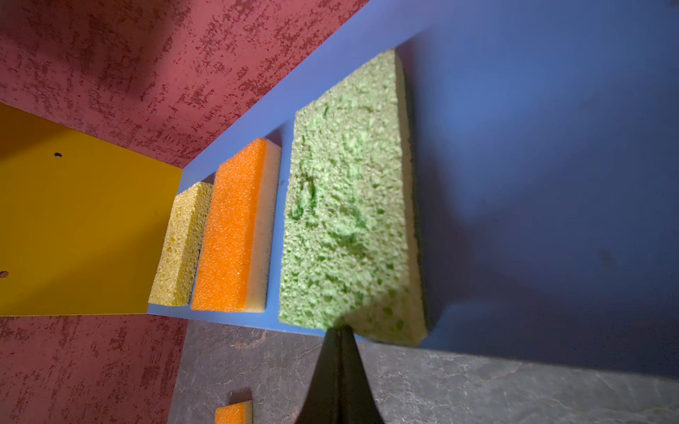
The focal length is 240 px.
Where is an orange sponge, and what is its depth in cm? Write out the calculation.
Location: (232, 278)
Edges: (227, 311), (244, 148)
Apparent size = √((244 - 227)² + (311 - 148)²) = 164 px
Physical size ≈ 11.3 cm
Depth = focal length × physical size / apparent size = 240 × 11.3 / 164 = 16.5 cm
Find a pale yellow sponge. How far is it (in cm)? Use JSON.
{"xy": [173, 283], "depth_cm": 23.2}
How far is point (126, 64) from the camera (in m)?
0.30
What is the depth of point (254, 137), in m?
0.23
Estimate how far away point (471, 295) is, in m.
0.08
